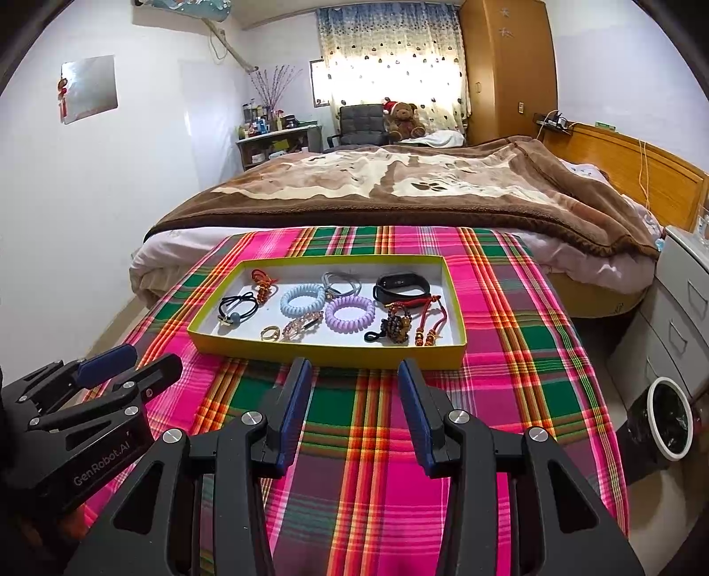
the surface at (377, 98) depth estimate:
211.5 centimetres
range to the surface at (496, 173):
112.2 centimetres
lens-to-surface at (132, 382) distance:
10.0 centimetres
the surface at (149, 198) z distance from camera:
124.9 centimetres
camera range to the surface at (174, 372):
13.7 centimetres
